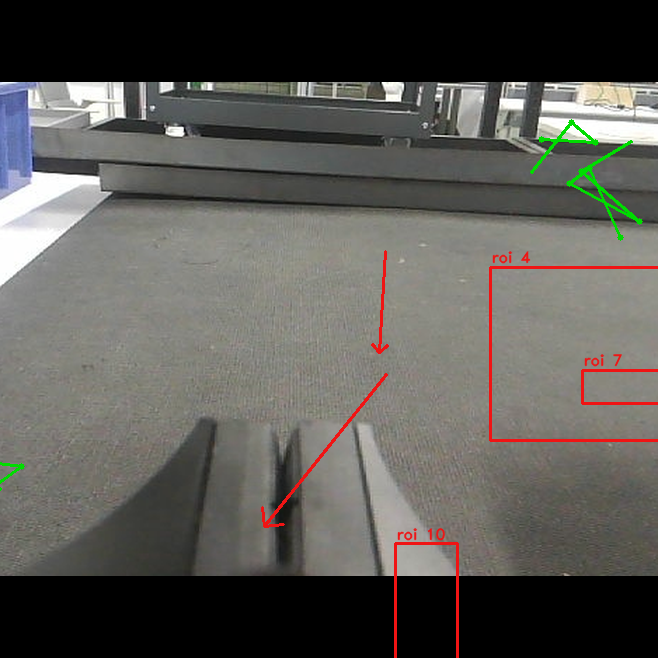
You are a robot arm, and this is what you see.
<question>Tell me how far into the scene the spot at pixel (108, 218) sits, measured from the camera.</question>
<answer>862 millimeters.</answer>
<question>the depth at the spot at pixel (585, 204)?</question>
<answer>960 millimeters.</answer>
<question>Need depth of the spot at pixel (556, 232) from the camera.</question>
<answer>887 millimeters.</answer>
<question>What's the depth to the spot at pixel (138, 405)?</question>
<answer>416 millimeters.</answer>
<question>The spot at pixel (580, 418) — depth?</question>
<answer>448 millimeters.</answer>
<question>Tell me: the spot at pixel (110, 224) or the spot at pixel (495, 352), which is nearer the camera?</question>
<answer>The spot at pixel (495, 352).</answer>
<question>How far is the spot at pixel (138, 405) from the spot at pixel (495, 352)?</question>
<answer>272 millimeters.</answer>
